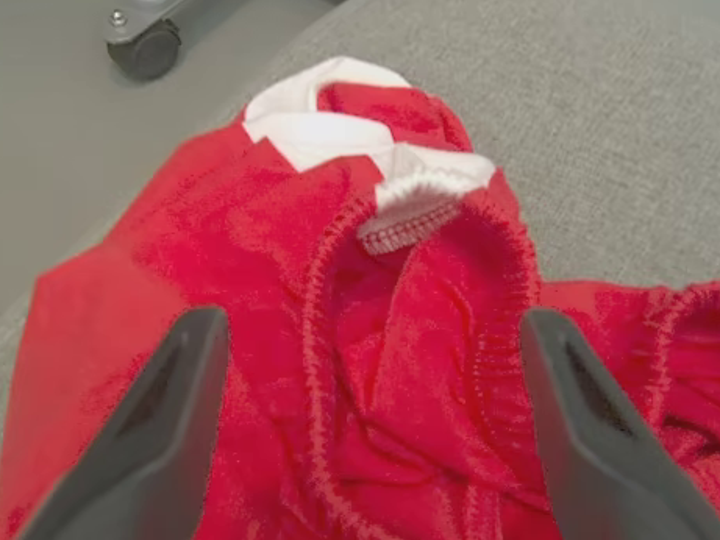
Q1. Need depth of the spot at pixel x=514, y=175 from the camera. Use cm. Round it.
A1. 25

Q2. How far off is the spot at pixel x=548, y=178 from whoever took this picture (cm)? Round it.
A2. 25

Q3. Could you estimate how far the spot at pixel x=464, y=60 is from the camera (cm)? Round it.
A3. 29

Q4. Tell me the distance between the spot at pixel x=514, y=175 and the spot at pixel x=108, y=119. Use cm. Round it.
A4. 62

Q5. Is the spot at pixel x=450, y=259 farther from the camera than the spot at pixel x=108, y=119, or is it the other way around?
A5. spot at pixel x=108, y=119

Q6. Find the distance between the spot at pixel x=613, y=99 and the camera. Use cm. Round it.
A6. 27

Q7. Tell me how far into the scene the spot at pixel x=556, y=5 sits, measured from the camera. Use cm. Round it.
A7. 31

